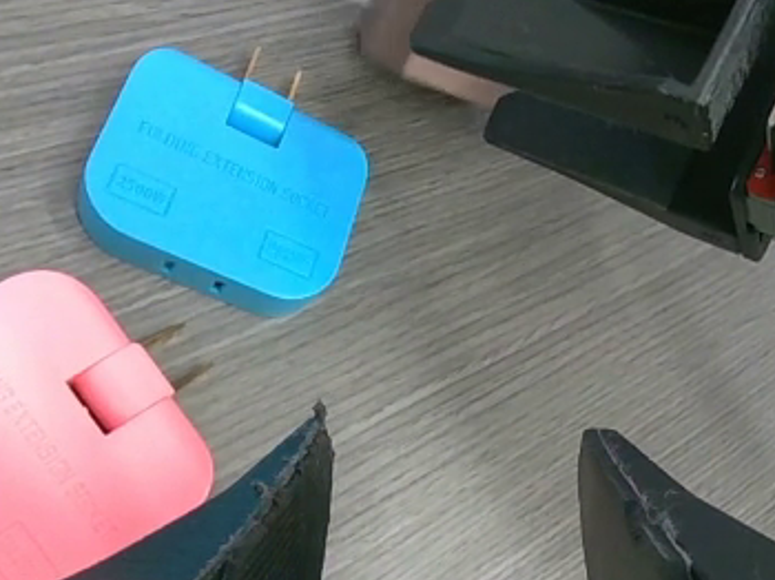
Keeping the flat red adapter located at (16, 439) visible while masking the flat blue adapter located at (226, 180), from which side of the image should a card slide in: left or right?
right
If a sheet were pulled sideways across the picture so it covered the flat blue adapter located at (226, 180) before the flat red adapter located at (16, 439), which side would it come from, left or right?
right
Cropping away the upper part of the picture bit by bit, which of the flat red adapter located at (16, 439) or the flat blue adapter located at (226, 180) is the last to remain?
the flat red adapter
